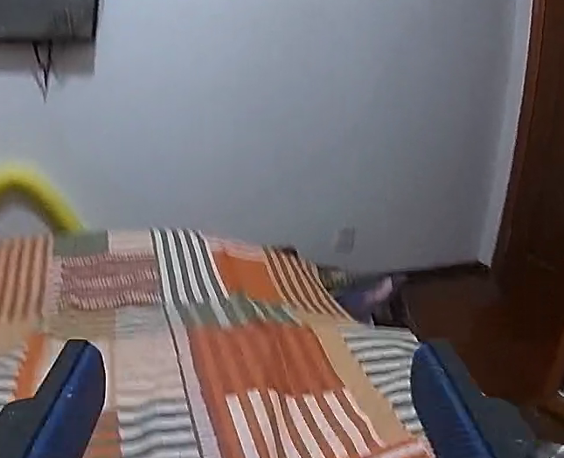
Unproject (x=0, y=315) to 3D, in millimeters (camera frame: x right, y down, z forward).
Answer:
(-448, 143, 769)

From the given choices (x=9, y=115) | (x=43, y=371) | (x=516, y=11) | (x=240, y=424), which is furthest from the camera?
(x=516, y=11)

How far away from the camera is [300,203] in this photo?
205.8 cm

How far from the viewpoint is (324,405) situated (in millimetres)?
586

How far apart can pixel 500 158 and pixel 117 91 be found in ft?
5.874

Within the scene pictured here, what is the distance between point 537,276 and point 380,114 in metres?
1.043

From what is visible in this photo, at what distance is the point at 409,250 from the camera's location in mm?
2408

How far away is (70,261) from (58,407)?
0.903 metres

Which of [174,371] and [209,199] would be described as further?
[209,199]

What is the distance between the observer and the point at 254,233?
2.014 m

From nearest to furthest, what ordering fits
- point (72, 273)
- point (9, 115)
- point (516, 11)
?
point (72, 273)
point (9, 115)
point (516, 11)

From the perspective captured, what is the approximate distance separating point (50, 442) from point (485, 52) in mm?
2515

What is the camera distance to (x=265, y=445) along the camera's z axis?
0.496 metres

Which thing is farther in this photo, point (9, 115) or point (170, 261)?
point (9, 115)

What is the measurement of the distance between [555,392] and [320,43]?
1.449 meters

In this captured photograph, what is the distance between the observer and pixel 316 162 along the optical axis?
6.657 ft

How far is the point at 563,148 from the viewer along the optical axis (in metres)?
2.092

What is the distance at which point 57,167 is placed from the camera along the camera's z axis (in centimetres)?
161.6

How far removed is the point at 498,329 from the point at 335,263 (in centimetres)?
76.6

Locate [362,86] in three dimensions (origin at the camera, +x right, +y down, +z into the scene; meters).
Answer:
(0.314, -0.550, 2.015)

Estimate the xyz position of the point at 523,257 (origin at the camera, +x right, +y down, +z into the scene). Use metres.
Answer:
(1.137, 0.140, 2.355)

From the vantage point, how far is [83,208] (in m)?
1.698
